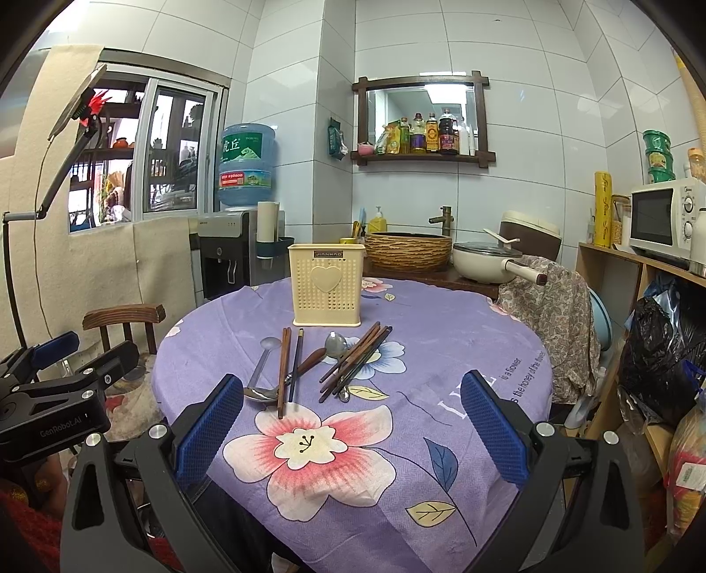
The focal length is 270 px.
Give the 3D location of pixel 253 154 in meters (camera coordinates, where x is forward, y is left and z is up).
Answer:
(0.994, 0.426, 0.614)

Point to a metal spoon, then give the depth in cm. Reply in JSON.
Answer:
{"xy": [270, 342], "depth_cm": 43.7}

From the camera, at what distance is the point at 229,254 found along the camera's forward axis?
1.05 m

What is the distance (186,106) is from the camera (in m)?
0.94

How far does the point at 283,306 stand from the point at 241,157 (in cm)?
77.6

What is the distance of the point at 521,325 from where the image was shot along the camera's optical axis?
0.51 m

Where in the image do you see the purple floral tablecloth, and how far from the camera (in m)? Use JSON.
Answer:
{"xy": [441, 352], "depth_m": 0.410}

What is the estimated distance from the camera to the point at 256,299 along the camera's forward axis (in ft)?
2.23

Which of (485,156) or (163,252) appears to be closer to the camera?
(163,252)

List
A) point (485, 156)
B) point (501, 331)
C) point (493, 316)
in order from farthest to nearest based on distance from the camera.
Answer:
1. point (485, 156)
2. point (493, 316)
3. point (501, 331)

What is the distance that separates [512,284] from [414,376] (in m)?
0.71

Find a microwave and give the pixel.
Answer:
(659, 216)

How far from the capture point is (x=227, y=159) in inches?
38.59

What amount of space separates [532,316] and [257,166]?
123.5cm

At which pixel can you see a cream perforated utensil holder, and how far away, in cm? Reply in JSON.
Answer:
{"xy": [328, 284], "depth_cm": 50.3}

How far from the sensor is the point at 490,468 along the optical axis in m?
0.19

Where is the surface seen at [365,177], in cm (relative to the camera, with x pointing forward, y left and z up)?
(142.2, -7.3, 67.3)

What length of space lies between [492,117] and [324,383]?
1.47 metres

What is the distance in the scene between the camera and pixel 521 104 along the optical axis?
94.2 centimetres

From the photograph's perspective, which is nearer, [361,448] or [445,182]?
[361,448]

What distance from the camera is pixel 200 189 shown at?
43.93 inches
